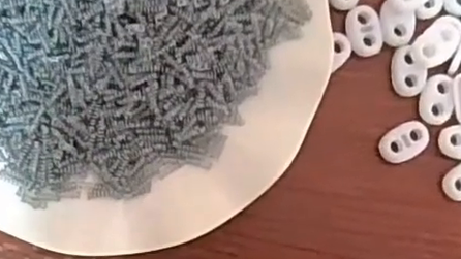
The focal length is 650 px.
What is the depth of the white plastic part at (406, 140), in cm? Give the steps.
Edges: (380, 155), (427, 128)
True size ≈ 2.5 cm
Apparent size = √((427 − 380)² + (155 − 128)²) = 54 px
Distance from the camera = focal length × true size / apparent size = 650 × 2.5 / 54 = 30.1 cm
